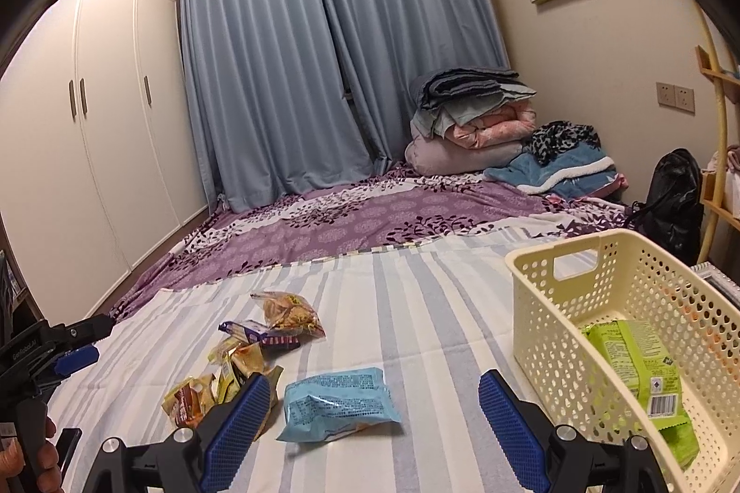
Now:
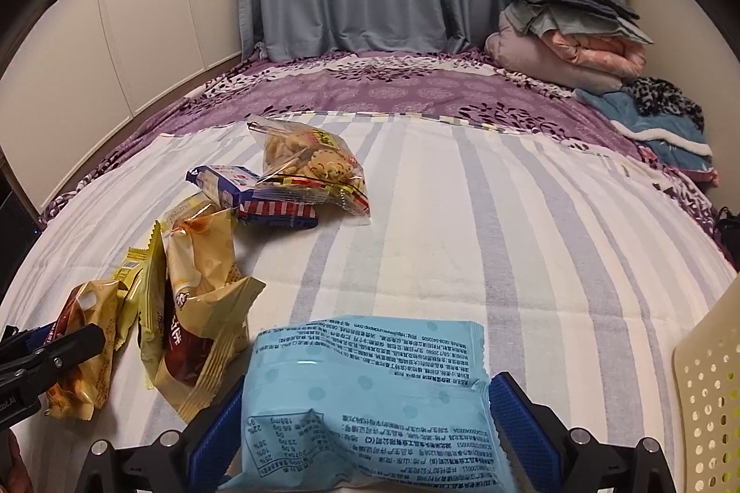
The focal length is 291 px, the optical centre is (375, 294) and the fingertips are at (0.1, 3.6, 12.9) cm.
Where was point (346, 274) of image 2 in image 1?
[318, 364]
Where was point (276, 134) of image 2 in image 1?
[268, 300]
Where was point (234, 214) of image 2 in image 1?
[259, 345]
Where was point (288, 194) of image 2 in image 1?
[283, 332]
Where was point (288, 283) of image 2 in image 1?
[292, 373]
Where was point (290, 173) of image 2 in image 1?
[281, 321]
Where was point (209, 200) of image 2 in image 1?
[240, 340]
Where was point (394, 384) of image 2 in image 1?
[336, 389]
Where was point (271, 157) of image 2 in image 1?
[268, 313]
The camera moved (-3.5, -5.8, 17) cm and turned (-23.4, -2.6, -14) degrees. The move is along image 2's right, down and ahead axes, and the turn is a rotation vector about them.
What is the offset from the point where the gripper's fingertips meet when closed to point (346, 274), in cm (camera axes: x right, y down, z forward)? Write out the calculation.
Match in image 1: (318, 364)
Lens distortion: too large to triangulate
Depth ≈ 15.4 cm
Right of the camera = (x - centre x) * depth / focal length = (346 - 375) * 15.4 / 291 = -1.5 cm
Down from the camera = (y - centre y) * depth / focal length = (274 - 294) * 15.4 / 291 = -1.1 cm
Offset = (right, down, depth) - fingertips = (-1.5, -1.1, 15.4) - (0.1, 3.6, 12.9) = (-1.6, -4.7, 2.5) cm
Between the fingers? no
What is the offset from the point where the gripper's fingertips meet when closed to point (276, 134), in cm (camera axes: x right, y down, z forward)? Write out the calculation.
Match in image 1: (268, 300)
Lens distortion: too large to triangulate
Depth ≈ 18.0 cm
Right of the camera ≈ -7.2 cm
Down from the camera ≈ -11.7 cm
Offset = (right, down, depth) - fingertips = (-7.2, -11.7, 18.0) - (0.1, 3.6, 12.9) = (-7.3, -15.3, 5.1) cm
Between the fingers? no
